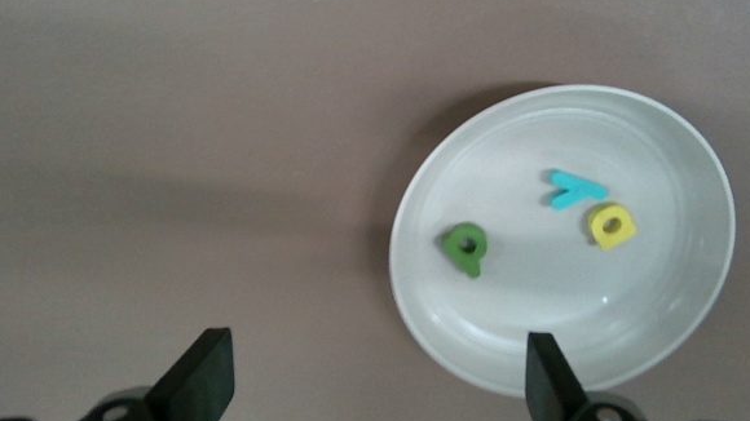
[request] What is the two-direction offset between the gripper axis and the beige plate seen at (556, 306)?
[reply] right 10.2 centimetres; down 5.2 centimetres
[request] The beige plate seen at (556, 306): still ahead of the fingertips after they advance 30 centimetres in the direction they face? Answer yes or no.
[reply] no
